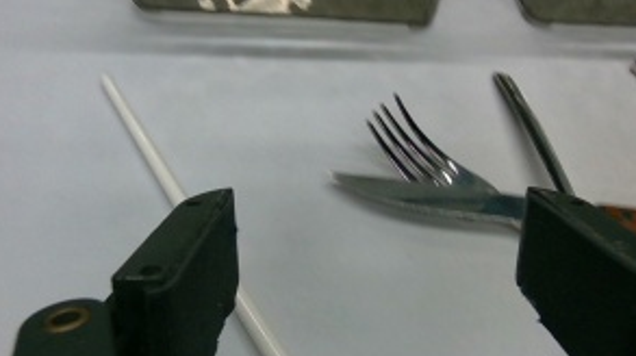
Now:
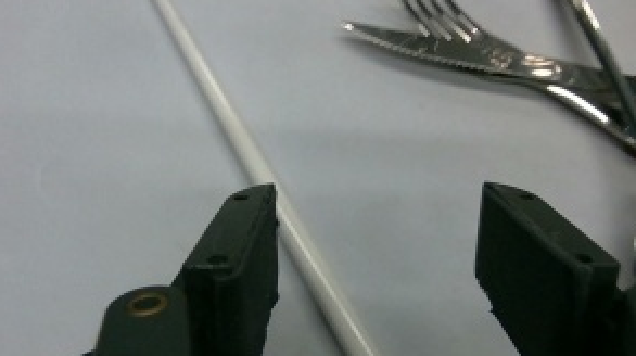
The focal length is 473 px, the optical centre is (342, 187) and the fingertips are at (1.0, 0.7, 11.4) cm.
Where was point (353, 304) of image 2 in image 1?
out of view
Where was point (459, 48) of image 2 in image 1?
[439, 195]
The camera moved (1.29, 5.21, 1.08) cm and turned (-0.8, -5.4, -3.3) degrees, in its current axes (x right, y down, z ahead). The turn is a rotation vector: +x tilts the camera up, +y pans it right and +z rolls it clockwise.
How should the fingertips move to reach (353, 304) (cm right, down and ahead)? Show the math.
In image 1: out of view, so can't triangulate
Depth ≈ 12.3 cm
Right of the camera = (x − centre x) × depth / focal length = (353 − 342) × 12.3 / 473 = 0.3 cm
Down from the camera = (y − centre y) × depth / focal length = (304 − 187) × 12.3 / 473 = 3.0 cm
From the fingertips = (right, down, depth) − fingertips = (0.3, 3.0, 12.3) − (1.0, 0.7, 11.4) = (-0.7, 2.3, 0.9) cm
Between the fingers? no
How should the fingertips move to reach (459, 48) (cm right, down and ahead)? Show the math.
In image 1: (439, 195)
Lens distortion: small
Corrected for the turn = (439, 195) rotated by (0.8, 5.4, 3.3) degrees = (486, 196)
Disparity in y = 196 − 48 = 148 px
Pixels from centre = 196 − 187 = 9 px
Depth = (focal length × move down − pixels from centre × move ahead) / disparity = (473 × 5.21 − 9 × 1.08) / 148 = (2464.33 − 9.72) / 148 = 2454.61 / 148 = 16.6 cm
Right of the camera = (x − centre x) × depth / focal length = (459 − 342) × 16.6 / 473 = 4.1 cm
Down from the camera = (y − centre y) × depth / focal length = (48 − 187) × 16.6 / 473 = -4.9 cm
From the fingertips = (right, down, depth) − fingertips = (4.1, -4.9, 16.6) − (1.0, 0.7, 11.4) = (3.1, -5.6, 5.2) cm
Between the fingers? no
